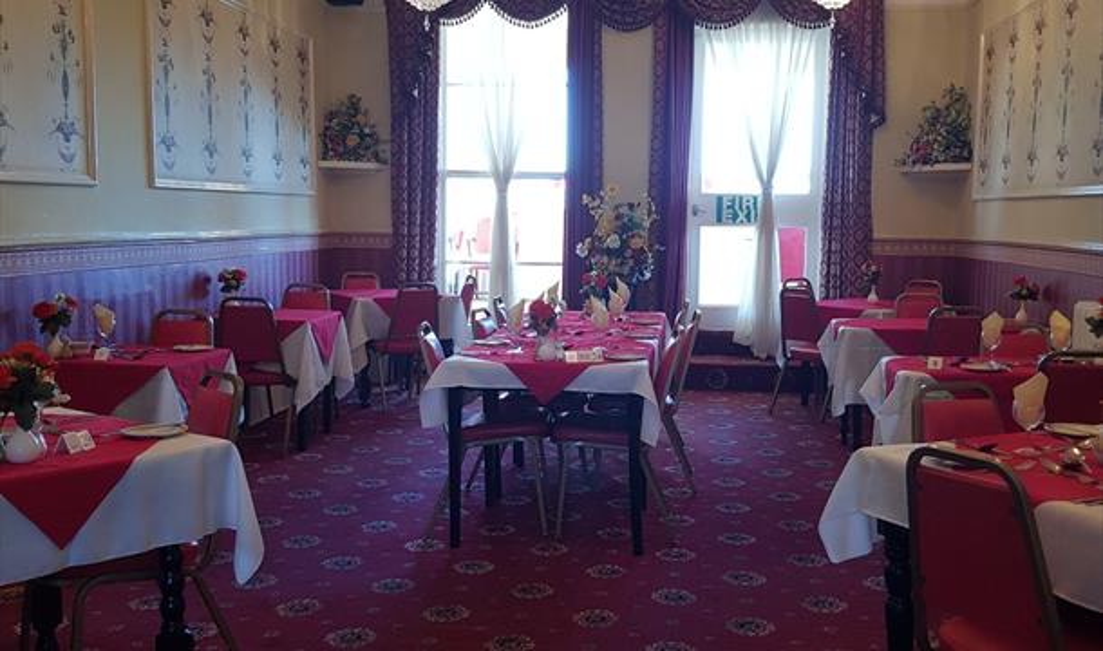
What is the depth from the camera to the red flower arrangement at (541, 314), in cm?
480.1
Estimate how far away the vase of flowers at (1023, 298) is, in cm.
673.0
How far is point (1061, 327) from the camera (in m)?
4.56
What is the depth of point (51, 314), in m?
4.76
